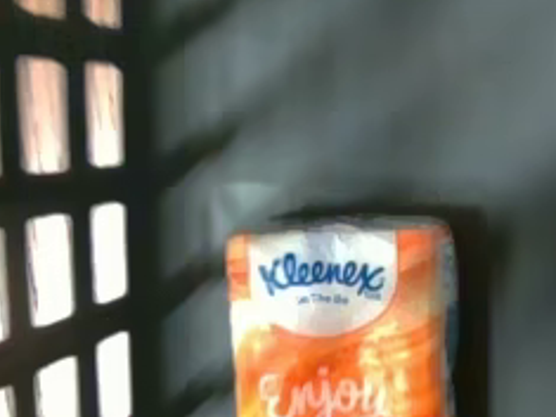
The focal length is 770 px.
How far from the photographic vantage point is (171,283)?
225mm

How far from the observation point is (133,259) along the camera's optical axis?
0.216 metres

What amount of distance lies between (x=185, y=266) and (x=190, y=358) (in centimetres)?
2.8

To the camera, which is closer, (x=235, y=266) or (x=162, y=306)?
(x=235, y=266)

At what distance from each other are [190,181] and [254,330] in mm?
54

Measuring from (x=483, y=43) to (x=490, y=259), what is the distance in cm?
5.6

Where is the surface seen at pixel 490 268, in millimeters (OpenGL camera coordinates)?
(57, -16, -202)

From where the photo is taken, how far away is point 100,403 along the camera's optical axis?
0.675ft

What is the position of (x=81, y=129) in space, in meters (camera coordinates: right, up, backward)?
(-0.047, 0.019, -0.193)

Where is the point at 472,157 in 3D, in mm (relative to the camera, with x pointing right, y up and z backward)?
(51, 13, -200)

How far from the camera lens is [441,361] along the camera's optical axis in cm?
17.9

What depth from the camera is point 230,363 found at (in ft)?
0.749

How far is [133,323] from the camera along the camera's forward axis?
0.216 m

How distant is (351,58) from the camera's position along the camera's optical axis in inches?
8.12

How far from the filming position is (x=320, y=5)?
20.7cm

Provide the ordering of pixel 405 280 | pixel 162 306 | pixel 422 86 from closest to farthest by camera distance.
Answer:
1. pixel 405 280
2. pixel 422 86
3. pixel 162 306

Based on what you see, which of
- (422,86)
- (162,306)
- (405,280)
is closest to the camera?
(405,280)

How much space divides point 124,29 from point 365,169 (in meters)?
0.073

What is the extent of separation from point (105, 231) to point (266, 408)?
62mm

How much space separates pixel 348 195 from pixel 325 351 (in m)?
0.048

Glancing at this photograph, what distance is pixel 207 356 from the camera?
22.8 centimetres

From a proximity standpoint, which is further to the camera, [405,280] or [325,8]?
[325,8]

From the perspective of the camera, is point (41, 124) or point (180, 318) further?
point (180, 318)
